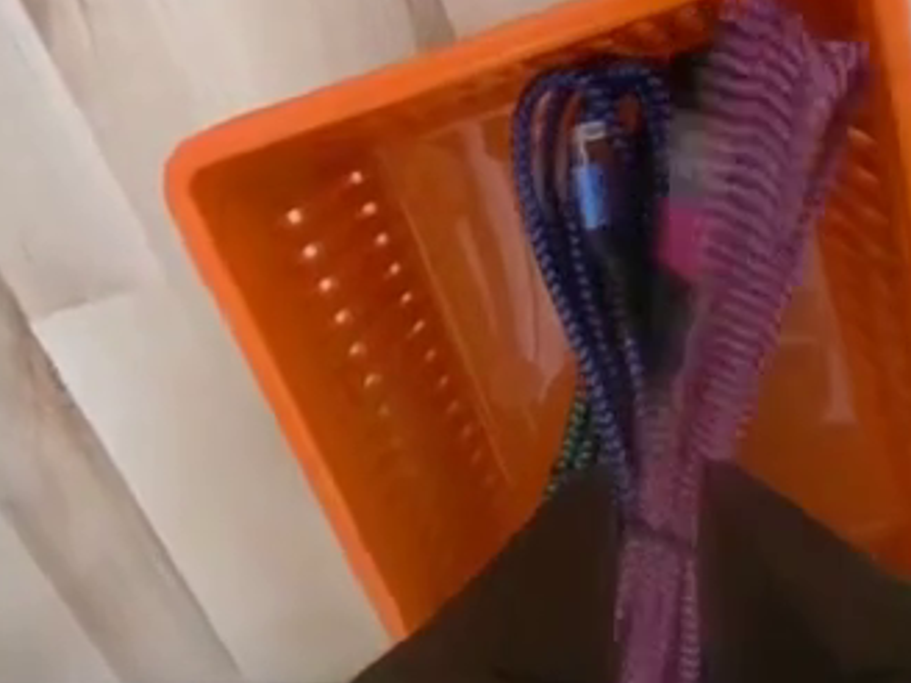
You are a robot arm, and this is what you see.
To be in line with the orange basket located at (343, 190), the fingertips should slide 5.8 centimetres left.
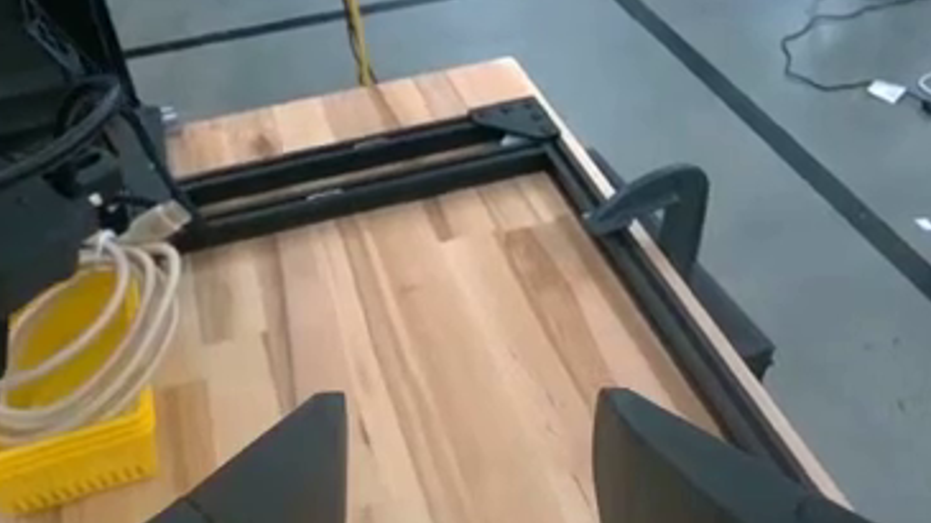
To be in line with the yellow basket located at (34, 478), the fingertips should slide 21.3 centimetres left.
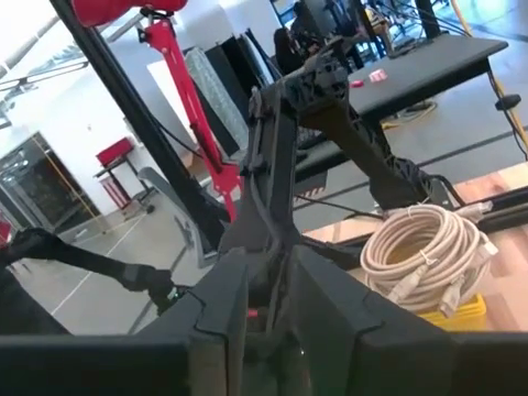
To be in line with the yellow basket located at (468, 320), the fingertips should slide 26.8 centimetres right.
